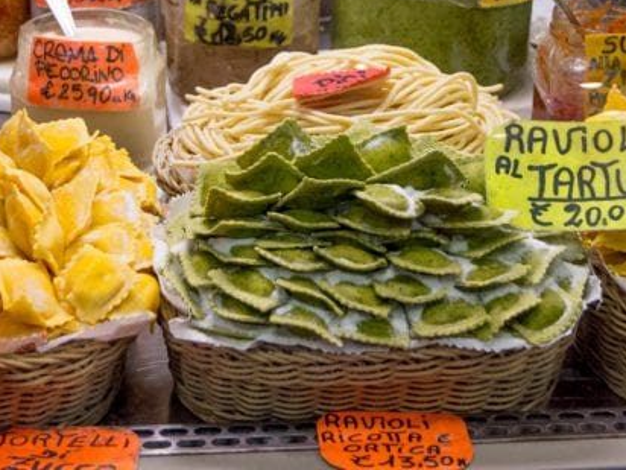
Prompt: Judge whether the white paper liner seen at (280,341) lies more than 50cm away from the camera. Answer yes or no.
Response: Yes

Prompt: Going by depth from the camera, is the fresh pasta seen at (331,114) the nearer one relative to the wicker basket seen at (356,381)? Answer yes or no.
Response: No

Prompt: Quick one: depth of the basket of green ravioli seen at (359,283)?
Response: Approximately 117.0cm

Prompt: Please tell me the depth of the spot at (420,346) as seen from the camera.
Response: Approximately 115.3cm

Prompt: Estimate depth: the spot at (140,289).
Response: Approximately 118.6cm

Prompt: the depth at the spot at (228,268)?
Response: Approximately 118.3cm

